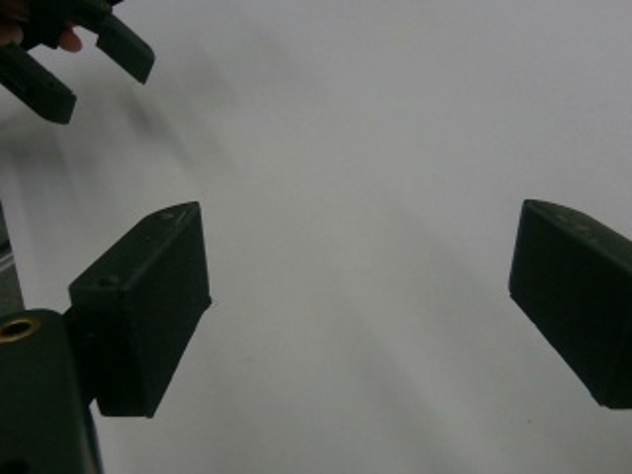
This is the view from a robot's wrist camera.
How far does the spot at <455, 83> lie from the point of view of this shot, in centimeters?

Roughly 28.8cm from the viewpoint.

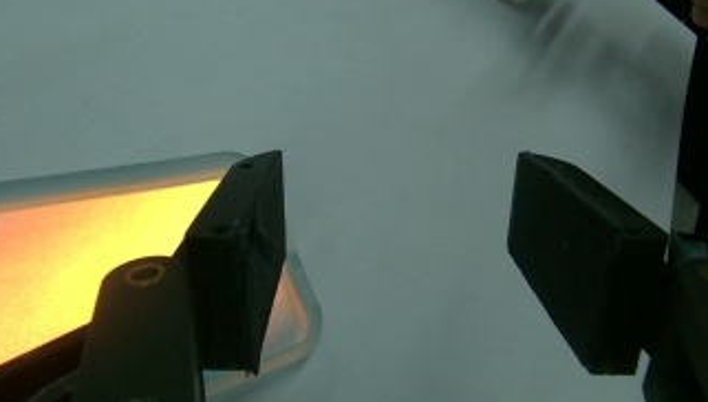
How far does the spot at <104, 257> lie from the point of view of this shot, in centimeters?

Roughly 14.5cm from the viewpoint.

